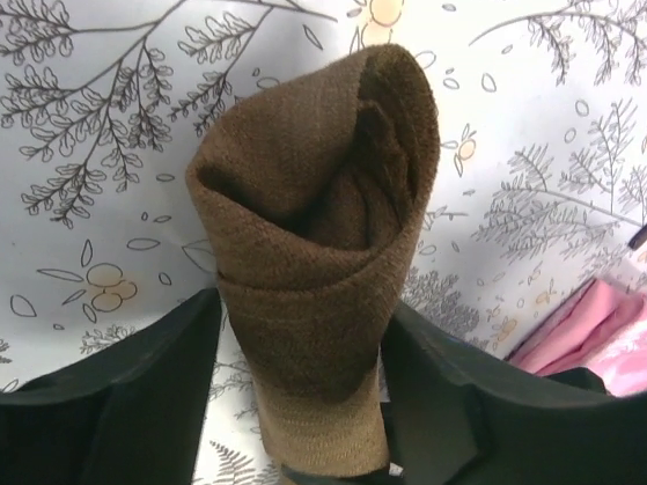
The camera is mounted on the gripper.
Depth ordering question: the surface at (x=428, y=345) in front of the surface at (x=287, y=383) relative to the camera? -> yes
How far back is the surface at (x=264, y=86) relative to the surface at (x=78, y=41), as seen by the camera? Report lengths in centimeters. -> 2.5 cm
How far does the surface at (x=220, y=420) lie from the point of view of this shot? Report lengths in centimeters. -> 19.0 cm
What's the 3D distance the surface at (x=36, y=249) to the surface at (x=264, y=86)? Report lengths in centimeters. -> 7.3 cm
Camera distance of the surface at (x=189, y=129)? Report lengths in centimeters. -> 11.5 cm
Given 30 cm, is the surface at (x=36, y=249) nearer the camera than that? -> yes
